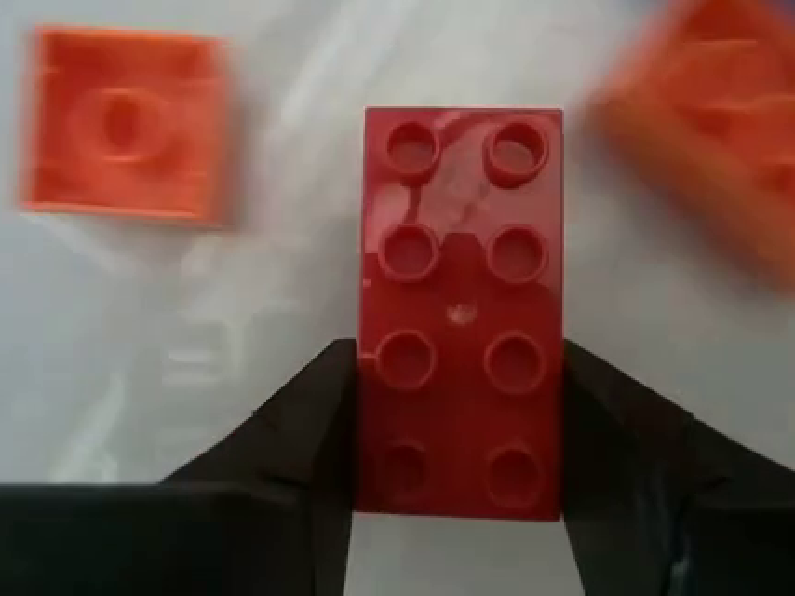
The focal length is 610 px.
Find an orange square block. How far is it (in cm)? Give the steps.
Pixel: (125, 123)
Endpoints: (26, 120), (226, 132)
Apparent span = √((226 - 26)² + (132 - 120)²) = 200 px
Actual span ≈ 3.3 cm
Depth = focal length × actual span / apparent span = 610 × 3.3 / 200 = 10.1 cm
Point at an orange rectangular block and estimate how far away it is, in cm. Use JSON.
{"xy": [756, 114], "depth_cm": 10.7}
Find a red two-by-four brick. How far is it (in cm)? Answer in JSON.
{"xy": [460, 308], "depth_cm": 9.0}
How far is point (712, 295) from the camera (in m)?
0.133
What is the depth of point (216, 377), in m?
0.127
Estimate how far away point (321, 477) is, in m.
0.070
